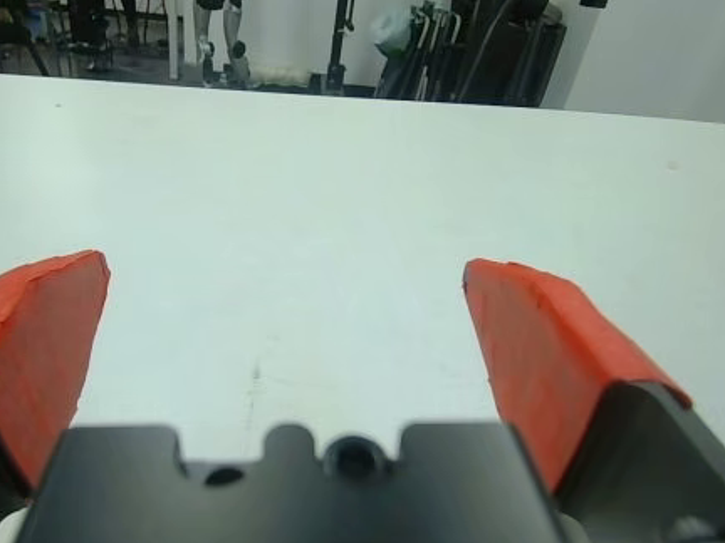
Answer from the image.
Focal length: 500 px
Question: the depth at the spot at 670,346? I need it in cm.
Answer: approx. 27.9 centimetres

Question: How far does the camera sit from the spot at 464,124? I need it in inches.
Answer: approx. 23.8 inches

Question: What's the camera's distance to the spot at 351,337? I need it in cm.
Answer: approx. 23.5 centimetres

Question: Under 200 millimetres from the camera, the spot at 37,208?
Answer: no

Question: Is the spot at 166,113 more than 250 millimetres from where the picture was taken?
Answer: yes

